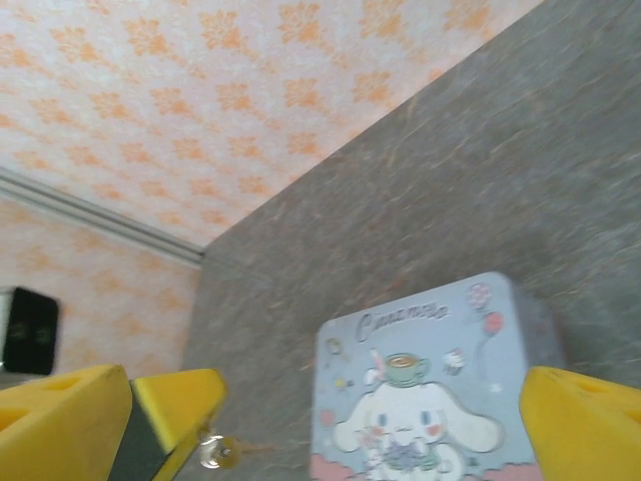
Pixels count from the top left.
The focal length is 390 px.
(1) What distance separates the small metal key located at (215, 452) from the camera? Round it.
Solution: 0.20 meters
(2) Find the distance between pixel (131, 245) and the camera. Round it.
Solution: 0.82 meters
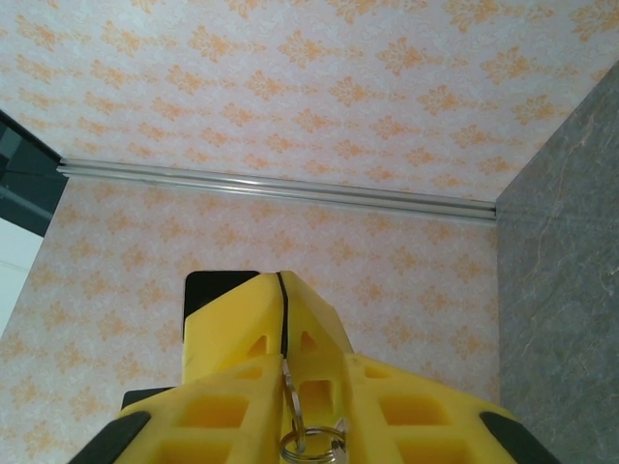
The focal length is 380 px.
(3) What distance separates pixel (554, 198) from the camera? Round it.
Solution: 0.49 meters
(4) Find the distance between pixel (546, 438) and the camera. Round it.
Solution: 0.44 meters
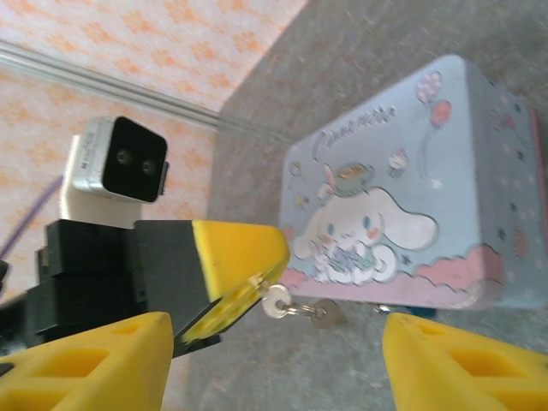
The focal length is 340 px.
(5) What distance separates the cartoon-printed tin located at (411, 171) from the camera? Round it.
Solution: 0.18 meters
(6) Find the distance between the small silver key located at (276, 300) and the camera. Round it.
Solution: 0.15 meters
